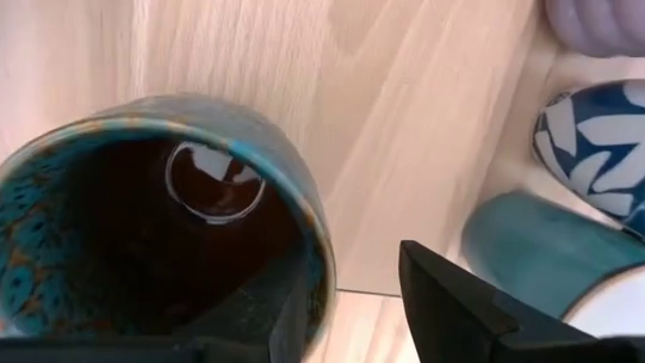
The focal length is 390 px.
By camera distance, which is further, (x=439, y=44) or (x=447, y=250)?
(x=447, y=250)

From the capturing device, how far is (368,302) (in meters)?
0.316

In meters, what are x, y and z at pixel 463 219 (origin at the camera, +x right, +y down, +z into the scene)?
(0.106, 0.029, 0.292)

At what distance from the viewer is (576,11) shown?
0.218m

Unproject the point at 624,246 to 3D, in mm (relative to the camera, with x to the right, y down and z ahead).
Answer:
(156, 34, 198)

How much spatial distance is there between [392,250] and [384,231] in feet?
0.053

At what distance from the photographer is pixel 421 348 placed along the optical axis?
0.089 meters

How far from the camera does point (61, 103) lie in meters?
0.239

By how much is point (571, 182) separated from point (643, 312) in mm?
77

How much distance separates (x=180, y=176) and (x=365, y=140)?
0.365 feet

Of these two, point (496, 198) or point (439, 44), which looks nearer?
point (439, 44)

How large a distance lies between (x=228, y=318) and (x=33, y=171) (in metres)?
0.083

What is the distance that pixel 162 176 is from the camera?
0.221m

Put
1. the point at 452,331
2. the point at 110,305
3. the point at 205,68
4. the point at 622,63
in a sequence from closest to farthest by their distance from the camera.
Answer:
the point at 452,331, the point at 110,305, the point at 205,68, the point at 622,63

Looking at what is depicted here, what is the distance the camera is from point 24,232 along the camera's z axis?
12.0cm

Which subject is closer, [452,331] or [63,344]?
[63,344]

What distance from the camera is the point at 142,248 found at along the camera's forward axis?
0.188 meters

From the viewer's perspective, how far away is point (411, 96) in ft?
0.748

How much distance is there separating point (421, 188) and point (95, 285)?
0.185 meters

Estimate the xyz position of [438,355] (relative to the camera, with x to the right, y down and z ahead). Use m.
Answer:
(0.024, 0.036, 0.079)

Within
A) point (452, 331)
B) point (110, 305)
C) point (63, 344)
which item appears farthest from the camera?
point (110, 305)

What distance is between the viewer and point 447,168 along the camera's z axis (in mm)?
247

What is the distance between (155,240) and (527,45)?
264 millimetres
